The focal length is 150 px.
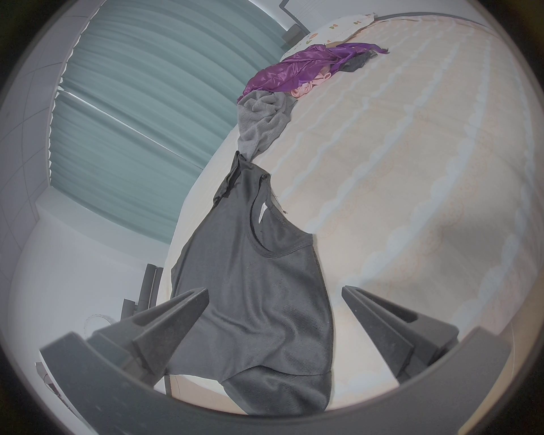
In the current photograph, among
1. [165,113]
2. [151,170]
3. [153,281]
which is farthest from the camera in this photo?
[153,281]

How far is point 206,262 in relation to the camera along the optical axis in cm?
33.4

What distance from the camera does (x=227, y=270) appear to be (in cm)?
25.0

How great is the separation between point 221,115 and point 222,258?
155.0 cm

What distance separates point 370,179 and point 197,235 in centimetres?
50.9

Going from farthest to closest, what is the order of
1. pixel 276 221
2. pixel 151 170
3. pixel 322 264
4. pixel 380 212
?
1. pixel 151 170
2. pixel 276 221
3. pixel 322 264
4. pixel 380 212

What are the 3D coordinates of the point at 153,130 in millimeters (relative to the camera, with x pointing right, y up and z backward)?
(-1241, 919, -1136)

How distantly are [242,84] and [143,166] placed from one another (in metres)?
1.47

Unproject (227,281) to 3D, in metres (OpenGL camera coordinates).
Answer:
(-0.077, -0.111, -0.238)

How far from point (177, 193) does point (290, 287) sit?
6.996 ft

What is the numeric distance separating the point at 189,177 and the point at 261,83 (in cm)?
168.6

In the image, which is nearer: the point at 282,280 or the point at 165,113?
the point at 282,280

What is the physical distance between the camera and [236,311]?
18.9cm

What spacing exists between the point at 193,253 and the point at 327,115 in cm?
51.0

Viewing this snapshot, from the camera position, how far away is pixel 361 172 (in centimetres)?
14.1

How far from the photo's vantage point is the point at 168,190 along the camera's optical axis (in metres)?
1.71

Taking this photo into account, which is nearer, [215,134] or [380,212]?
[380,212]

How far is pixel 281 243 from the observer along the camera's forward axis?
18.3cm

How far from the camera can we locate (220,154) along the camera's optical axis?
879mm

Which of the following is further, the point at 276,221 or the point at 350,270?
the point at 276,221

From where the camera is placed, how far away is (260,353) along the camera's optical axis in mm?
127

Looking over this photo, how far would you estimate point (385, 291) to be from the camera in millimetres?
87

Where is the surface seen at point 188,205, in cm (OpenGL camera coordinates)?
(-60.0, 8.9, -97.6)
